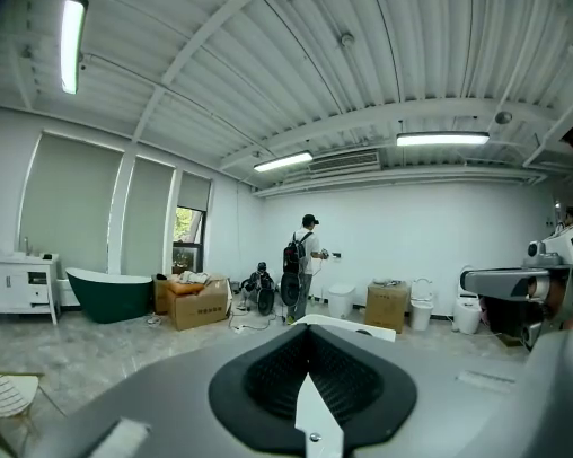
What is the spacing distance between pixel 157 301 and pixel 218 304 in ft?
2.977

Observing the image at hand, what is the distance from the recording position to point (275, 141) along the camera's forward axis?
94.47 inches

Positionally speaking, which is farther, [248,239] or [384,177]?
[248,239]

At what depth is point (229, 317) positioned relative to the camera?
7.441 ft

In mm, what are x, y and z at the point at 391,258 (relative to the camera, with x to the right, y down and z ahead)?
(1803, 489, 2558)

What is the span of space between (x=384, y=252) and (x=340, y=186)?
4.996 ft

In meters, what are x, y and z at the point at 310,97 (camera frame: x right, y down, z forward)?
(0.234, -1.468, 1.657)

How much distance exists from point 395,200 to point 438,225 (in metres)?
0.858

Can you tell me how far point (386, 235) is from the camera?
8.799 feet

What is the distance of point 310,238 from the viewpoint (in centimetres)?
213.8

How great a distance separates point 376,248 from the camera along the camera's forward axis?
2.744 metres

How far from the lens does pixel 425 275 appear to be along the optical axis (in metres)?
2.185

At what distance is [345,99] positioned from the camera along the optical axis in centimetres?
161.1

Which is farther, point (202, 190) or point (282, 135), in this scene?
point (202, 190)

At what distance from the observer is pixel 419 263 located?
2.288 meters

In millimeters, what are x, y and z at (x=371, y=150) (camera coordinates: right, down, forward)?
(1259, -1223, 2308)

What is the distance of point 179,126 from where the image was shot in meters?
2.170

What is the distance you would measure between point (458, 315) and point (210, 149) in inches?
187.14

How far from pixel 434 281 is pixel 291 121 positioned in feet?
10.640

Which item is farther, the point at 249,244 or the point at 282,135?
the point at 249,244

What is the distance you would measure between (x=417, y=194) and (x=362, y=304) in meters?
2.207
